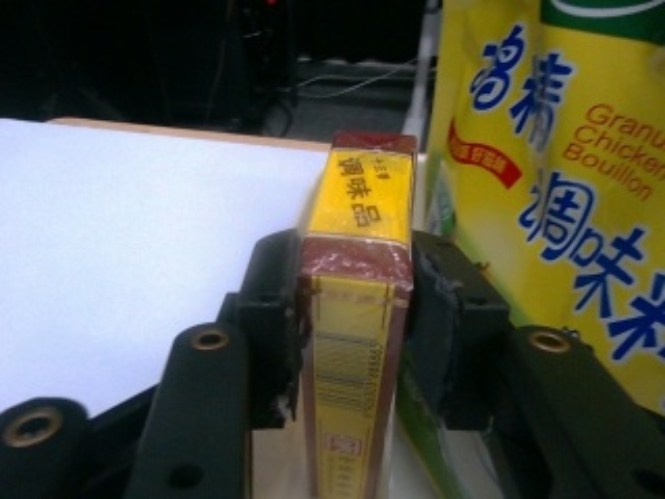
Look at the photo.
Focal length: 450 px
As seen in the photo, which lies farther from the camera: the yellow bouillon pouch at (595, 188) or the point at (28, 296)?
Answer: The point at (28, 296).
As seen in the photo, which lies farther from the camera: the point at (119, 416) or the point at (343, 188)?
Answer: The point at (343, 188).
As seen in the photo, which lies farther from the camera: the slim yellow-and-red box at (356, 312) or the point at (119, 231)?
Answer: The point at (119, 231).
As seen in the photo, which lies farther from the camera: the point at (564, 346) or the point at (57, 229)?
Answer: The point at (57, 229).
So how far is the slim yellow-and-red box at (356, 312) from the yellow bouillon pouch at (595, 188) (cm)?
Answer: 5.3 cm.
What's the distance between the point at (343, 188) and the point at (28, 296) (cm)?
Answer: 23.4 cm.
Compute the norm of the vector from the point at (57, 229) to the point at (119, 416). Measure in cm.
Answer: 27.0 cm.
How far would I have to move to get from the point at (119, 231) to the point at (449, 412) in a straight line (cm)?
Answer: 26.2 cm.
